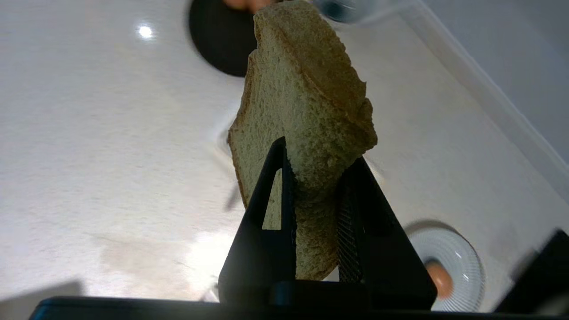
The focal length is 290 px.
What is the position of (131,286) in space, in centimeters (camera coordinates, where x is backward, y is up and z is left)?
(-46.6, -20.9, 25.1)

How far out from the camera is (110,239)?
18.54 inches

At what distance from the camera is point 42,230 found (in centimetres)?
47.0

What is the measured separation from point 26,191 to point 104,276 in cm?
19.3

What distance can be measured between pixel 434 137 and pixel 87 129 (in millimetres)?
593

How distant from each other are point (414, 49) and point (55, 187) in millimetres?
658

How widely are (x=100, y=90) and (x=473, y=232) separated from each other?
0.682 meters

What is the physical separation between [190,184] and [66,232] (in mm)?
218

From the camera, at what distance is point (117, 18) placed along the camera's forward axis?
503mm

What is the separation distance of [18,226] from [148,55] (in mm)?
357

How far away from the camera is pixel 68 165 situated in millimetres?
480

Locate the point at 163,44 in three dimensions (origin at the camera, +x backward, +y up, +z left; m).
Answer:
(-0.500, 0.200, 0.213)

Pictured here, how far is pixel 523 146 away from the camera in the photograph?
1.615 ft

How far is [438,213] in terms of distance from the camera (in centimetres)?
47.9

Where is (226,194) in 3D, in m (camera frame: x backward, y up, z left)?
(-0.481, -0.060, 0.099)

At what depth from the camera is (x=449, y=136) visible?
1.604 feet

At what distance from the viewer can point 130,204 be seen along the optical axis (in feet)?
1.565

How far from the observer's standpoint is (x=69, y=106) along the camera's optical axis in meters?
0.488
